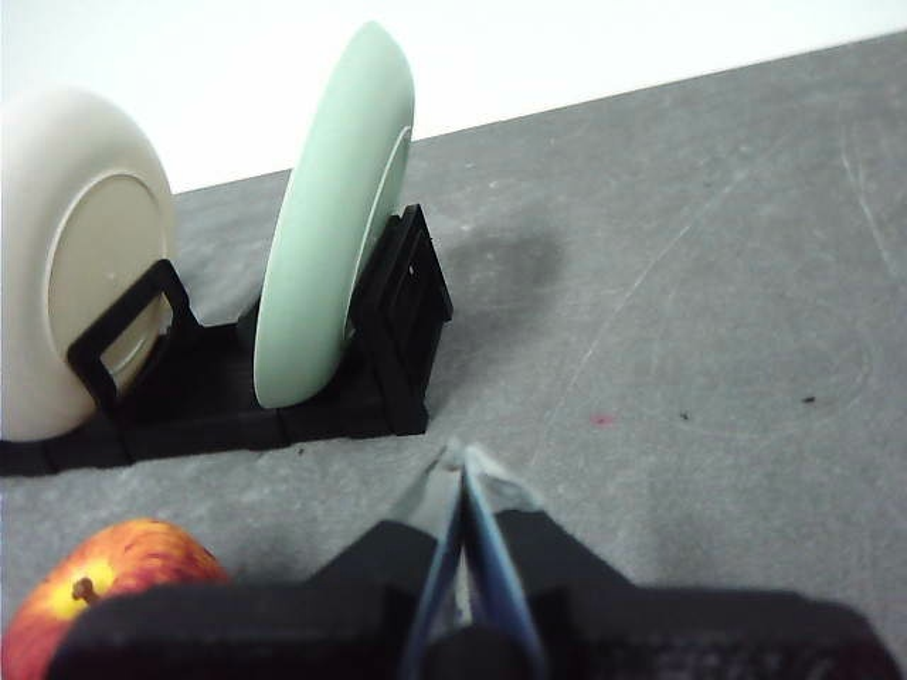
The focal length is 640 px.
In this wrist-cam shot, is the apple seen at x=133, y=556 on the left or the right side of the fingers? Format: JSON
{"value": "left"}
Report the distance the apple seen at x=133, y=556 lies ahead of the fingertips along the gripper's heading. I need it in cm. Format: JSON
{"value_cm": 6.0}
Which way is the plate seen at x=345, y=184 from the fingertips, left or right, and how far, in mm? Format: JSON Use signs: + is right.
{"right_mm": -46}
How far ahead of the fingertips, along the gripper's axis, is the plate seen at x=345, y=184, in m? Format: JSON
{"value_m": 0.140}
